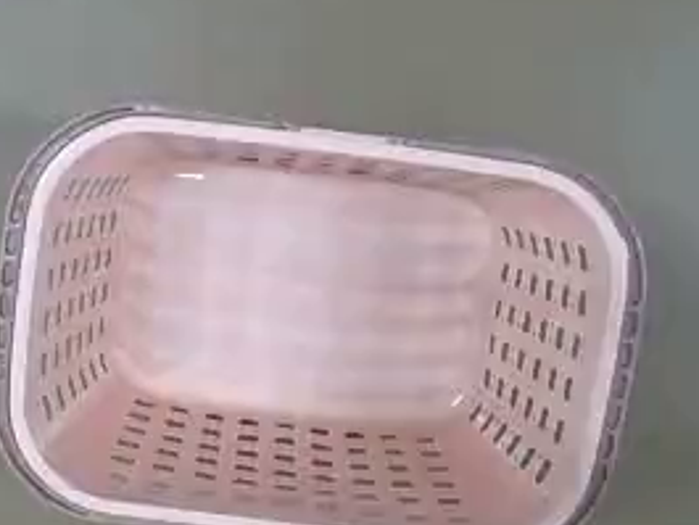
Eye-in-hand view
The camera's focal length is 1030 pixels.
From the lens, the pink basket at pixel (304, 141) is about 48 centimeters away.
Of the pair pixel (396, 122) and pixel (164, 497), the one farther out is pixel (396, 122).
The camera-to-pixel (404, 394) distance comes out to 66 centimeters.
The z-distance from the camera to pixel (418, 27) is 64 centimeters.
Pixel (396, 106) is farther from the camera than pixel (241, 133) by 18 centimeters.
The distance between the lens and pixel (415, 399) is 66 centimeters.
